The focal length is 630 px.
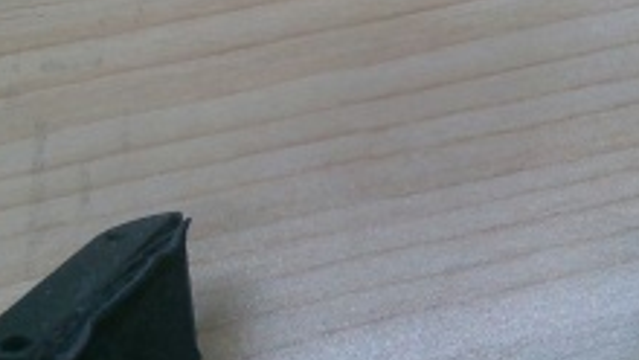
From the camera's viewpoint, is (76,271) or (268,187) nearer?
(76,271)

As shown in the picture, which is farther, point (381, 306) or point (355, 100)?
point (355, 100)

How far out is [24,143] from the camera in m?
0.130

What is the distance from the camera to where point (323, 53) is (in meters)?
0.133

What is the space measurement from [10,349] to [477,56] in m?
0.100

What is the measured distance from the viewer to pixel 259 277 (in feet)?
0.364

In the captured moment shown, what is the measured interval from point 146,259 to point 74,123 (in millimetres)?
61

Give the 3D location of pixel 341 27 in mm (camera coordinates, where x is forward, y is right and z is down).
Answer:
(136, 5, -32)

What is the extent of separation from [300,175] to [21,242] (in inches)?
2.02

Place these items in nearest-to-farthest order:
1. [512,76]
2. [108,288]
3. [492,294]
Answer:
1. [108,288]
2. [492,294]
3. [512,76]

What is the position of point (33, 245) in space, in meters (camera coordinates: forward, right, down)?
(0.119, -0.051, 0.012)

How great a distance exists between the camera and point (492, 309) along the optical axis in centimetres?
10.3

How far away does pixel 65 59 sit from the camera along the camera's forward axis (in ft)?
0.458

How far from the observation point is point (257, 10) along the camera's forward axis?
141 millimetres

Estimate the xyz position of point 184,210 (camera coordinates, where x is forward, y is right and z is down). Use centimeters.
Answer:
(11.9, -2.4, 0.6)

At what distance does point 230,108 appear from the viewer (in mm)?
129

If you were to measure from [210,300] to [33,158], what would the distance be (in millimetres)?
47

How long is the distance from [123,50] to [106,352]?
0.278ft

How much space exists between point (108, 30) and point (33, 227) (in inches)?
1.84

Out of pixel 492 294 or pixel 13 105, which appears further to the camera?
pixel 13 105

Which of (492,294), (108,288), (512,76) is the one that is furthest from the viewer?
(512,76)

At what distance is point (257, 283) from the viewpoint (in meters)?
0.110

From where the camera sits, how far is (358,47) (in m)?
0.133
